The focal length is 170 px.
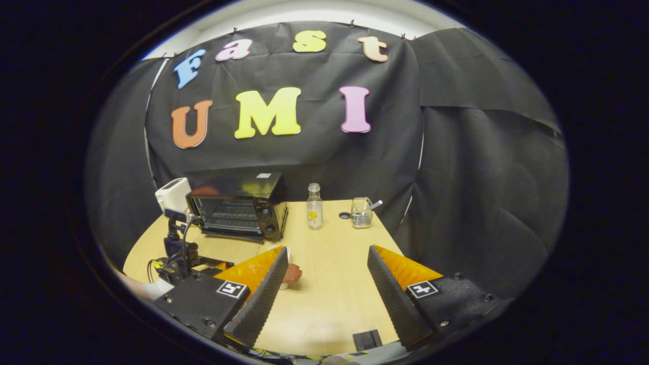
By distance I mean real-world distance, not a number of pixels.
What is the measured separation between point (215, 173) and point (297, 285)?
790mm

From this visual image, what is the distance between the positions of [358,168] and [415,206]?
47.2 cm

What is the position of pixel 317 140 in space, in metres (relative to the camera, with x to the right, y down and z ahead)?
(-0.035, -0.269, 0.797)

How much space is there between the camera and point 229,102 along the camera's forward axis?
2.167 feet

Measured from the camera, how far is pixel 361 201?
2.069 ft

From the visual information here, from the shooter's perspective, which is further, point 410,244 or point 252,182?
point 410,244

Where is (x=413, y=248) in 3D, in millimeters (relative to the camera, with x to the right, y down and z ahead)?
(589, 462, 891)

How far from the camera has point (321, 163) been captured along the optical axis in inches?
33.21

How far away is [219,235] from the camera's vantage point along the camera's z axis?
0.528 metres

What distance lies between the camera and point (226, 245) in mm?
491

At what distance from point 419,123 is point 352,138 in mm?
433

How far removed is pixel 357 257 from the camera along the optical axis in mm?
447

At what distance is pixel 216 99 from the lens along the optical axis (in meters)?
0.631

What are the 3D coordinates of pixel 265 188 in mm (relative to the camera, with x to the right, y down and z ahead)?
(-200, 6, 524)

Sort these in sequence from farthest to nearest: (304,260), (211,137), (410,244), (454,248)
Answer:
(410,244) → (211,137) → (454,248) → (304,260)

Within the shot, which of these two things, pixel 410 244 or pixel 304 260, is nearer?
pixel 304 260

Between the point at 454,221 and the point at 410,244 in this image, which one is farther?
the point at 410,244

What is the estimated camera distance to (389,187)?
925mm

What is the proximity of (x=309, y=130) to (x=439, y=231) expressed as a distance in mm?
927

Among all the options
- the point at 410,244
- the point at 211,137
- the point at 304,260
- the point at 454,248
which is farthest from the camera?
the point at 410,244

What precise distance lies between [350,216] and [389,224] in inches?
21.22

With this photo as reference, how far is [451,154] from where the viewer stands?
1.995ft

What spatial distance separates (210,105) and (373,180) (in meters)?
1.078
